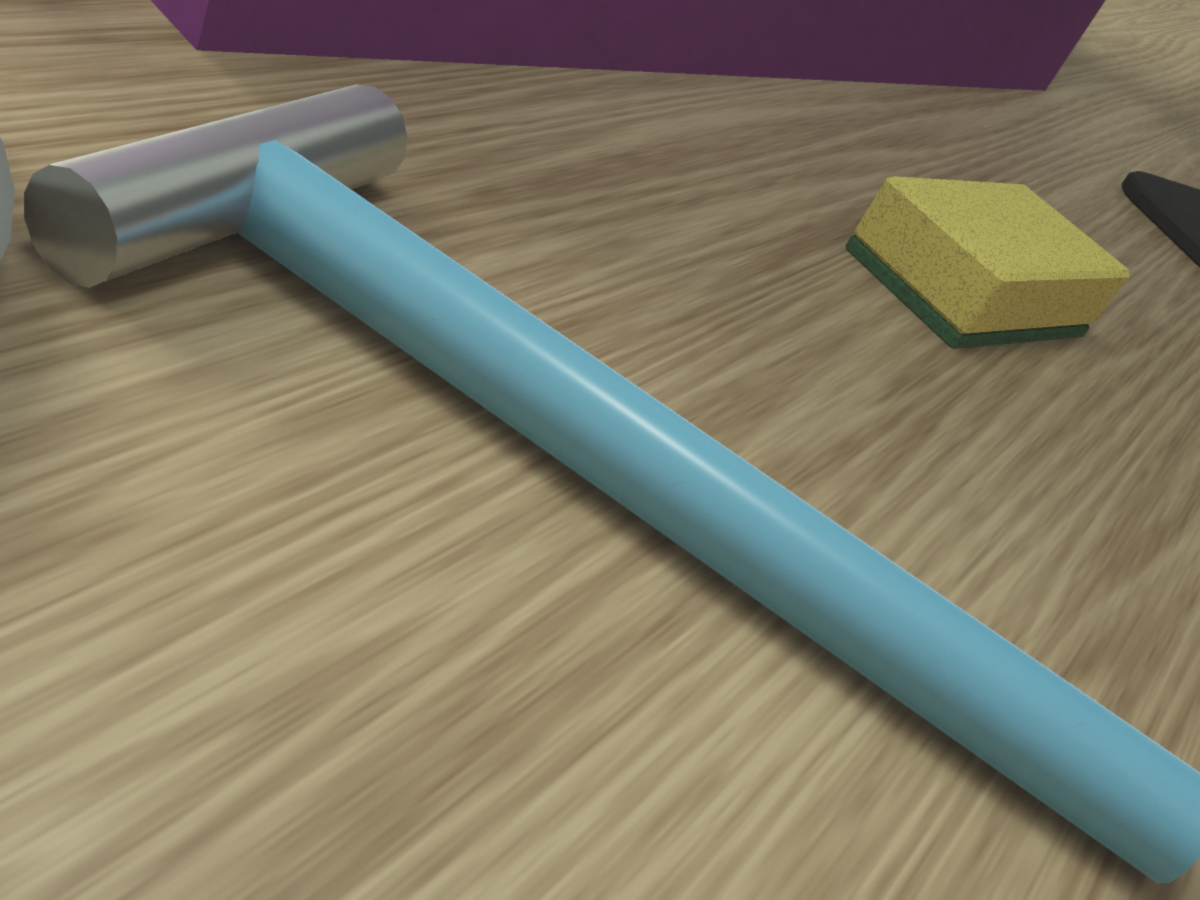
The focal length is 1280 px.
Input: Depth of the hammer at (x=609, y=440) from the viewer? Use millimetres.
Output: 289
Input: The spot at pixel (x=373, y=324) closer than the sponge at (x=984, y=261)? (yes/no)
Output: Yes
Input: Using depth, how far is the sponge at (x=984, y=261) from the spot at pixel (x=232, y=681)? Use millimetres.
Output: 311
